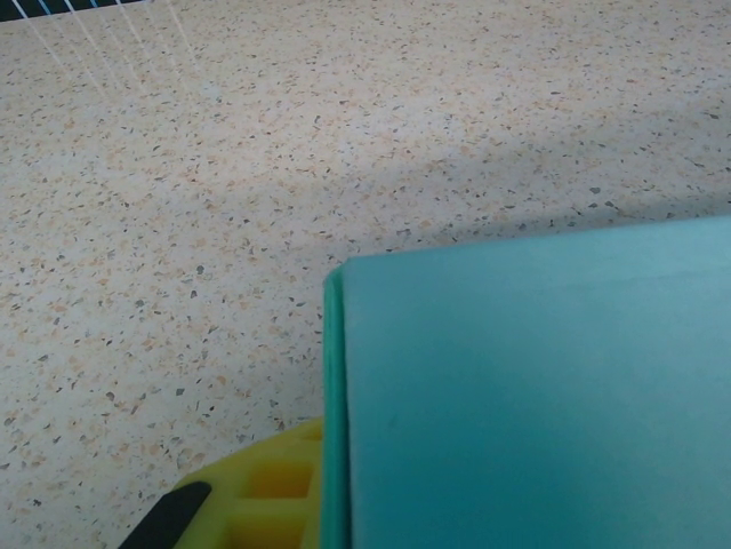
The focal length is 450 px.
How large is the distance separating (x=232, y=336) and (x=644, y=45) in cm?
26.5

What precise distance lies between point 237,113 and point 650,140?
0.679 feet

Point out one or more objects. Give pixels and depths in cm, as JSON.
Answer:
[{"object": "paper box", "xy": [525, 400], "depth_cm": 4.6}]

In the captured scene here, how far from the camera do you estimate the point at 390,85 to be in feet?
0.802

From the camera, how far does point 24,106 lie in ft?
0.883

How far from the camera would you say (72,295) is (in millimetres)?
183

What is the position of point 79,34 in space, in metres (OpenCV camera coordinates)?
(-0.206, -0.172, 0.317)

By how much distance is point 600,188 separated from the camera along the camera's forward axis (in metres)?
0.188

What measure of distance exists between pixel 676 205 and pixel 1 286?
0.286 m

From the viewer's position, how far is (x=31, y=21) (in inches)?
13.21

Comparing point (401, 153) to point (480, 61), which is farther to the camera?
point (480, 61)

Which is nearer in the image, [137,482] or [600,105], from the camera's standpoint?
[137,482]

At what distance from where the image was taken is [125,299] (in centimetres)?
18.0

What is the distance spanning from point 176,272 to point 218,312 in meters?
0.030

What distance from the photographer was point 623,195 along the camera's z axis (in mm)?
185

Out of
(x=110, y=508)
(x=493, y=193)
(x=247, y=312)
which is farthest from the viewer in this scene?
(x=493, y=193)

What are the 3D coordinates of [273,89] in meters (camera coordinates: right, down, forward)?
(-0.053, -0.105, 0.253)

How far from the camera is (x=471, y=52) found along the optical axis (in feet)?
0.839
